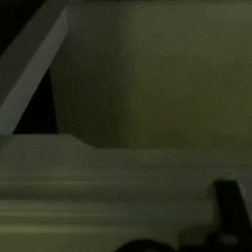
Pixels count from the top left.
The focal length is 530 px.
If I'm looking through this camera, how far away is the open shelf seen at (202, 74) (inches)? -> 25.4
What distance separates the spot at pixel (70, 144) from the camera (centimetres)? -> 33.3
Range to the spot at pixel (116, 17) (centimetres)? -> 63.2
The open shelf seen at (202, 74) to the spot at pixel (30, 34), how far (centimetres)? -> 21.5
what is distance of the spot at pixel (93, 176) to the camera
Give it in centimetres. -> 30.1
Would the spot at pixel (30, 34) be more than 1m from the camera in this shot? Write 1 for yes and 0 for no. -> 0
